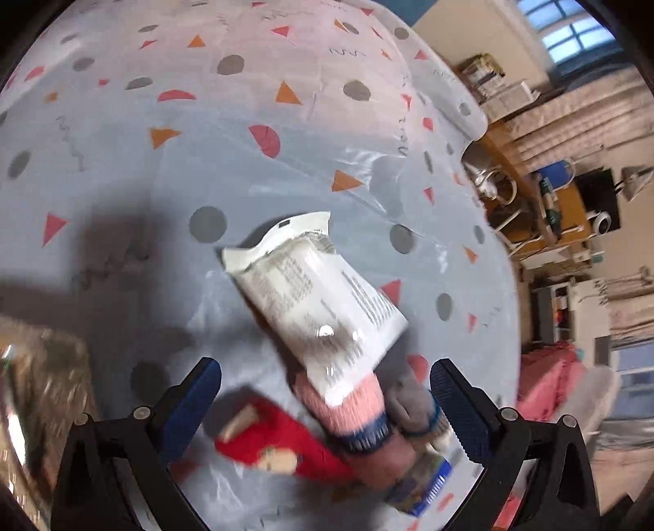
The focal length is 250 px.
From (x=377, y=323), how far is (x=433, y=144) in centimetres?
31.3

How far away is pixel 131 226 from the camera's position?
137 mm

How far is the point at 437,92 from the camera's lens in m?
0.362

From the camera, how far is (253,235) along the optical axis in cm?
18.3

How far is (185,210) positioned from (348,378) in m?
0.167

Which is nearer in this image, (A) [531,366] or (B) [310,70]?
(B) [310,70]

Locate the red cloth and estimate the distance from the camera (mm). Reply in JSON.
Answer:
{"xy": [282, 445], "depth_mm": 131}

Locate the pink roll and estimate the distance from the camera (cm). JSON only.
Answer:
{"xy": [352, 404], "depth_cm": 15.8}

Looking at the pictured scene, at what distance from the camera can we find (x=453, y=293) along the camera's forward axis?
287mm

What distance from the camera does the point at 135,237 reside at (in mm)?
139

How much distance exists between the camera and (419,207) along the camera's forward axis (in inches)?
10.61

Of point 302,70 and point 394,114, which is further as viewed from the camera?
point 394,114

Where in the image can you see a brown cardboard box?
(37, 388)

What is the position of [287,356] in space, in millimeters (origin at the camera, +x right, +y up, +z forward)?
(-28, -53, 181)

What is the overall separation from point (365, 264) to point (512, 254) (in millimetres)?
1783

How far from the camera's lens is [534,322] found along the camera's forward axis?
170.2 centimetres

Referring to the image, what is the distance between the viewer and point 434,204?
293 millimetres

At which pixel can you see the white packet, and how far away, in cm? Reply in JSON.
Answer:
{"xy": [323, 294], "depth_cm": 16.2}

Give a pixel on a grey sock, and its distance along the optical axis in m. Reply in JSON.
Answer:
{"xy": [409, 404], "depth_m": 0.179}

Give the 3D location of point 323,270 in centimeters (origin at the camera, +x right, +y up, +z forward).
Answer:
(0.0, 1.0, 16.6)

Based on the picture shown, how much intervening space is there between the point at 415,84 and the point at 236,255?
49.3 centimetres

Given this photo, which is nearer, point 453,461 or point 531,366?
point 453,461
